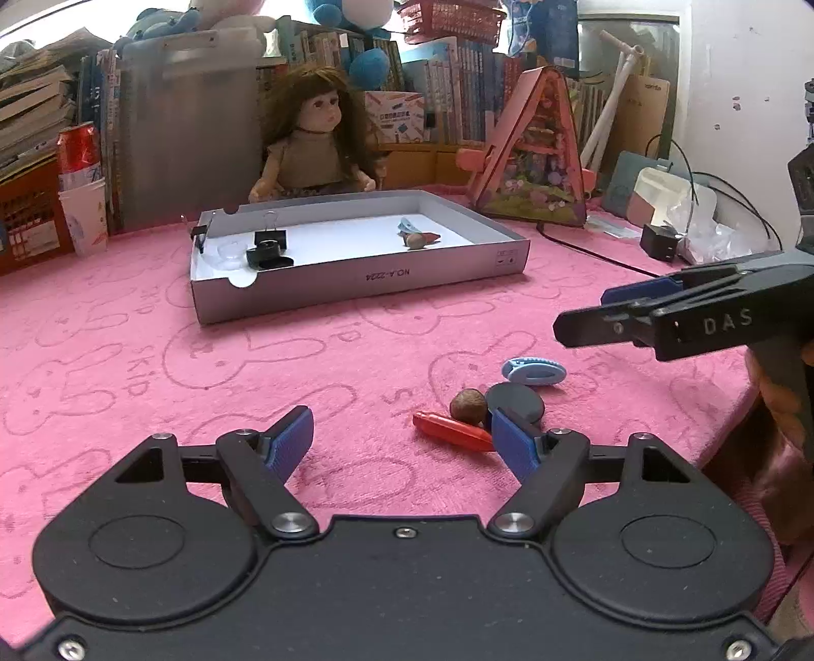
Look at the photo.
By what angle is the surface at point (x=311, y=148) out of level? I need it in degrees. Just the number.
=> 85
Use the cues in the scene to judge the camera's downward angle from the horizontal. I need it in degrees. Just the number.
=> 32
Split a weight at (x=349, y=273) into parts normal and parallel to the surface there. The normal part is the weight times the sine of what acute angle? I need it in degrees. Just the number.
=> 1
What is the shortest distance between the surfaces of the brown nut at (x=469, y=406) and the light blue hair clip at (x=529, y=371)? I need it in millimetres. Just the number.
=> 33
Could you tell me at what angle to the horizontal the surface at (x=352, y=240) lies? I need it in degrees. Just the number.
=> 1
